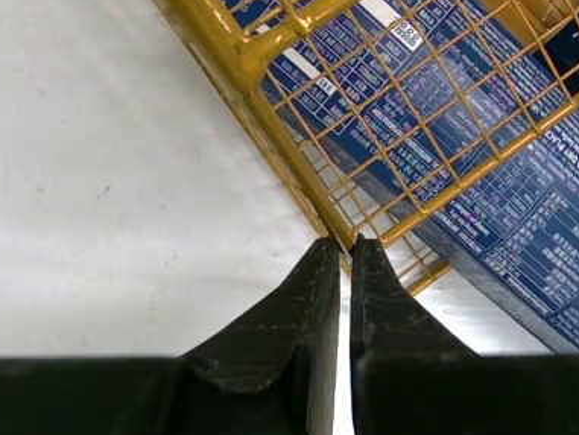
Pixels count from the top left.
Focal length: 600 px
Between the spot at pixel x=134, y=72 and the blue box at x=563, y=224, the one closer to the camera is the blue box at x=563, y=224.
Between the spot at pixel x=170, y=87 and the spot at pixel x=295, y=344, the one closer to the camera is the spot at pixel x=295, y=344.
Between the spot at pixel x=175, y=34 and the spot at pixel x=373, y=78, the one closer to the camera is the spot at pixel x=373, y=78.
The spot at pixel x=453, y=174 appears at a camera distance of 18.2 centimetres.
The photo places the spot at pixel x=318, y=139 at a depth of 19.2 centimetres.
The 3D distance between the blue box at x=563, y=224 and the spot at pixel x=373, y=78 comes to 7.7 centimetres.
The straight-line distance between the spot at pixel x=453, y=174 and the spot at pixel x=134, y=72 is 12.6 centimetres.
